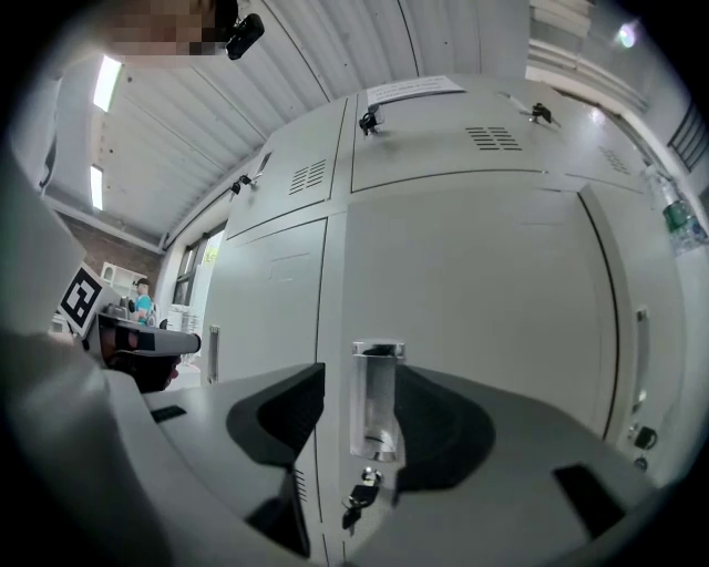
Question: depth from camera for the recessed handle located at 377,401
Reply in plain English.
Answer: Relative to the camera, the recessed handle located at 377,401 sits at a depth of 126 mm.

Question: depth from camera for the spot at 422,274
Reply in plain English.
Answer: Relative to the camera, the spot at 422,274 sits at a depth of 142 mm.

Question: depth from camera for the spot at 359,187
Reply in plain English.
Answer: Relative to the camera, the spot at 359,187 sits at a depth of 196 mm.

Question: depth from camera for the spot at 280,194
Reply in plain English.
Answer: Relative to the camera, the spot at 280,194 sits at a depth of 261 mm.

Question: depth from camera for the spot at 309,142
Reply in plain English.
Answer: Relative to the camera, the spot at 309,142 sits at a depth of 288 mm.

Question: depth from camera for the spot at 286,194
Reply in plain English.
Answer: Relative to the camera, the spot at 286,194 sits at a depth of 253 mm.

